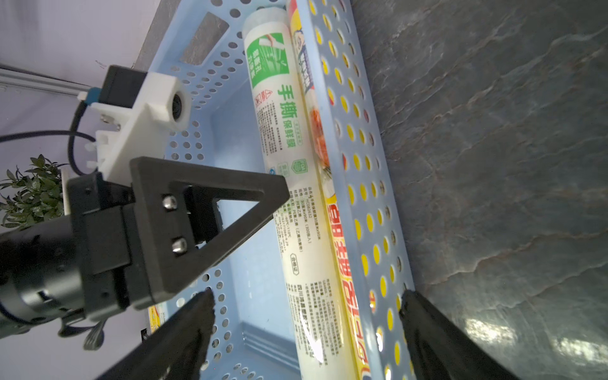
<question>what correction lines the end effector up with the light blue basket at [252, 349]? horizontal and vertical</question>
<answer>0.067 meters to the left, then 0.203 meters down</answer>
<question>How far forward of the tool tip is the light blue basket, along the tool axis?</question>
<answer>~0.091 meters</answer>
